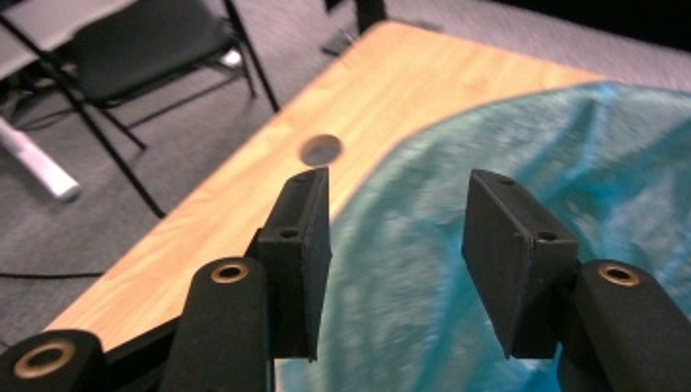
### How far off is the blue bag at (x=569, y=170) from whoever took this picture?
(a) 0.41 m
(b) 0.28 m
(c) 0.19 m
(c) 0.19 m

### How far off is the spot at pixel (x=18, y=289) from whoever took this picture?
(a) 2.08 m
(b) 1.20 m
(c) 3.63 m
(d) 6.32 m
(b) 1.20 m

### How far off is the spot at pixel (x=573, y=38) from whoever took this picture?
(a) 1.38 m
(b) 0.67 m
(a) 1.38 m

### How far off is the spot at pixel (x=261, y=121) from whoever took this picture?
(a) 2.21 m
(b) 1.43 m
(b) 1.43 m

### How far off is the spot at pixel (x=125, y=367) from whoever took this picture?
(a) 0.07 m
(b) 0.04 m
(a) 0.07 m

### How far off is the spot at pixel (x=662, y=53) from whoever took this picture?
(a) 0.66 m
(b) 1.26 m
(b) 1.26 m

